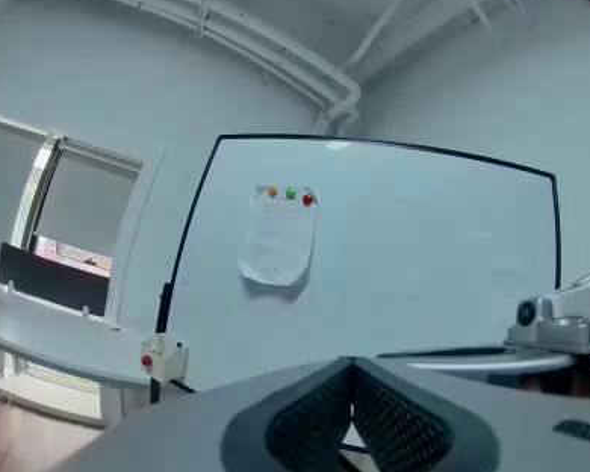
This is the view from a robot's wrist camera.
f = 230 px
> Estimate the distance from the camera to the whiteboard @ (437,251). Report lengths in mm.
507 millimetres.
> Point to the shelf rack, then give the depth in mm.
Not in the image.
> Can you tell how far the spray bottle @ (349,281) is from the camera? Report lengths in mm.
No spray bottle visible.
> In this image, which is closer: the surface at (233,85) or the surface at (274,300)?
The surface at (274,300).
> Camera distance of the surface at (298,132)? Report lengths in mm.
1852 millimetres.
